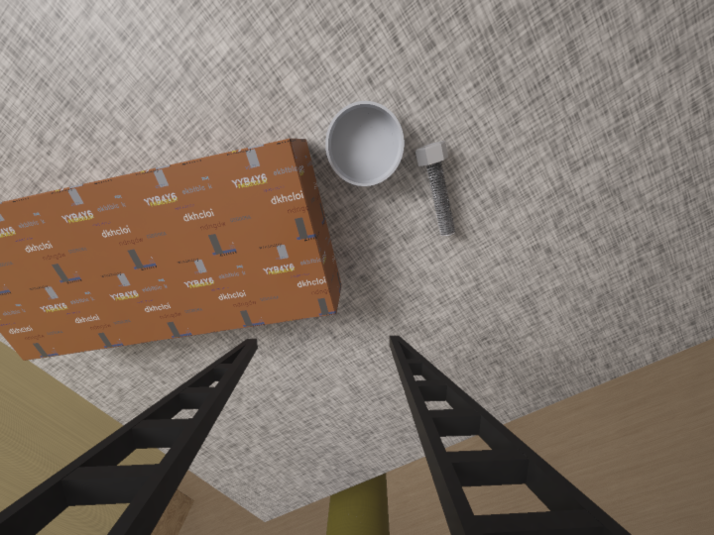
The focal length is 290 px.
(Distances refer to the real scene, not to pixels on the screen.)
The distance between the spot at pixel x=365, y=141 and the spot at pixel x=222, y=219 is 9 cm.
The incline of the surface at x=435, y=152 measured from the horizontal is 1°.
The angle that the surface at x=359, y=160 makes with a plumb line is 90°.
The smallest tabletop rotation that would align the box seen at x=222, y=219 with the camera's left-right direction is 11°.
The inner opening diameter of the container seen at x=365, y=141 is 4 cm.
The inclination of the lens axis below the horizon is 66°.
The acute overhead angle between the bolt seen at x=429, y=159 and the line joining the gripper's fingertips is 72°.
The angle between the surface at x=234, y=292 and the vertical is 90°.
